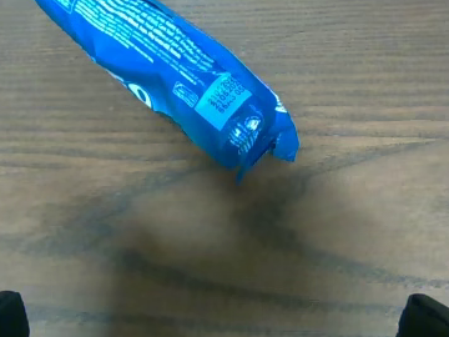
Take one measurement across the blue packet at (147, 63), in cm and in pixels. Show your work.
Physical span ≈ 4.6 cm
Opposite edges: (128, 89), (183, 19)
Span in pixels = √((183 − 128)² + (89 − 19)²) = 89 px
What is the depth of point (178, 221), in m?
0.204
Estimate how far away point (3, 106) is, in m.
0.232
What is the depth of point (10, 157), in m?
0.220
